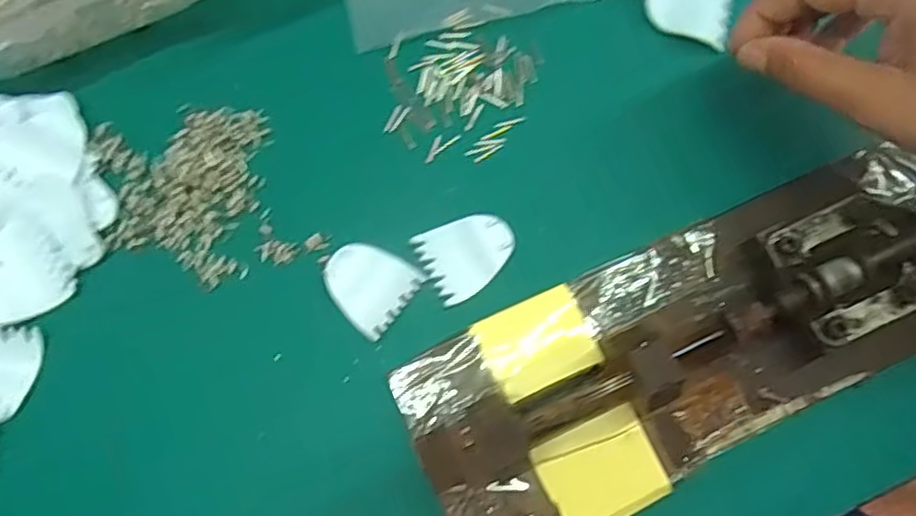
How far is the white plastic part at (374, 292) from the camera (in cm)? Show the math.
Edge pixels: (331, 254), (401, 310)
True size ≈ 4.5 cm
Apparent size = √((401 − 331)² + (310 − 254)²) = 90 px
Focal length ≈ 660 px
Distance = focal length × true size ÷ apparent size = 660 × 4.5 ÷ 90 = 33.0 cm
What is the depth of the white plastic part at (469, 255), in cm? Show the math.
Edge pixels: (428, 277), (513, 232)
True size ≈ 4.8 cm
Apparent size = √((513 − 428)² + (277 − 232)²) = 96 px
Distance = focal length × true size ÷ apparent size = 660 × 4.8 ÷ 96 = 33.0 cm
